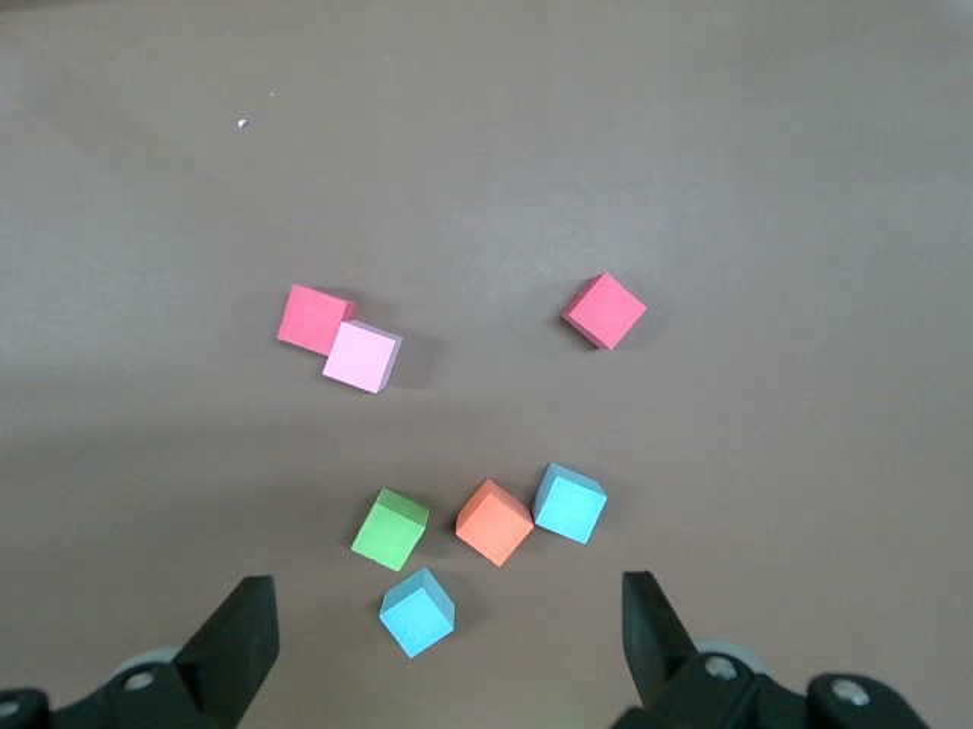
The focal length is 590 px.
If the pink block @ x=602, y=312 and the green block @ x=393, y=527 were packed in a box in reverse order from how the photo shows them, which side would the pink block @ x=602, y=312 be on, right or left? Answer: left
To give the green block @ x=393, y=527 more sideways clearance from the pink block @ x=602, y=312, which way should the green block @ x=393, y=527 be slid in the image, right or left? Answer: left
